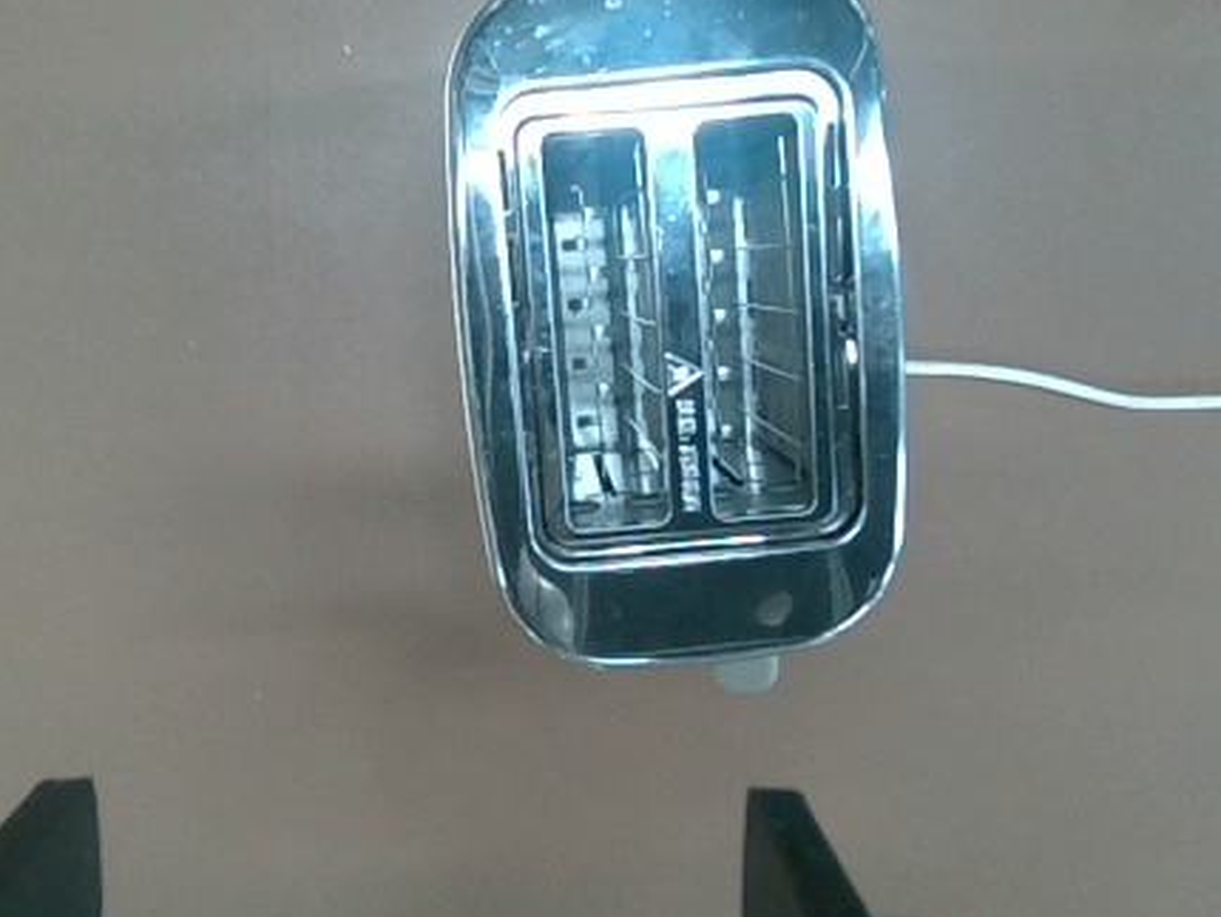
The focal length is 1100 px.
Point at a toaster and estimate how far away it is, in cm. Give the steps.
Pixel: (674, 308)
Endpoints: (455, 329), (899, 287)
Apparent span = sqrt((899 - 455)**2 + (329 - 287)**2) = 446 px
True span ~ 15.5 cm
Depth = focal length * true span / apparent span = 1100 * 15.5 / 446 = 38.2 cm
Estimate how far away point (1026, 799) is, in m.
0.60
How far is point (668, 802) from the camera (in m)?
0.60
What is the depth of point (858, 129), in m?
0.37
